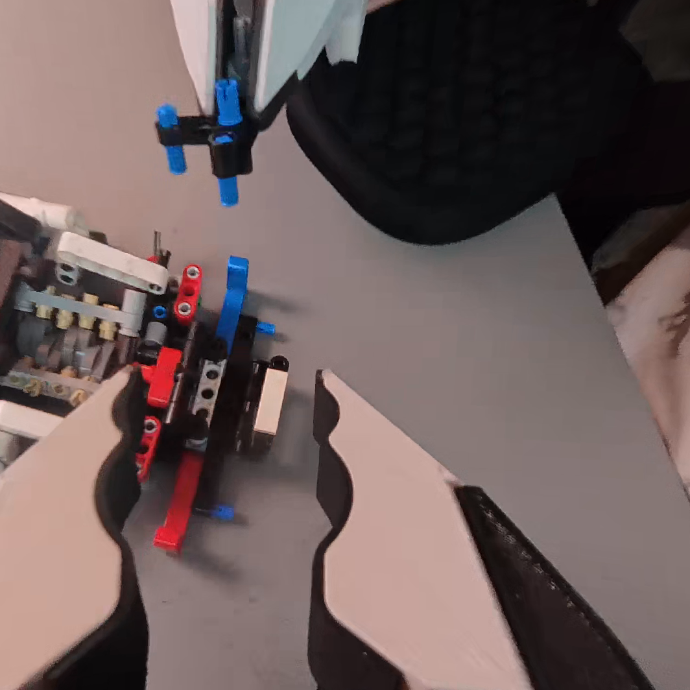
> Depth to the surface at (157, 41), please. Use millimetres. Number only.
287
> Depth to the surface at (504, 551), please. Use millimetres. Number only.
83
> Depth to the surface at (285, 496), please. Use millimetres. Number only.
199
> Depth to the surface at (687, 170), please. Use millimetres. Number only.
423
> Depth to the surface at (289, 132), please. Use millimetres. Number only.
281
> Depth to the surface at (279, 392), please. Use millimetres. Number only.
189
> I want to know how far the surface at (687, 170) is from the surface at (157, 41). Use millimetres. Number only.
348
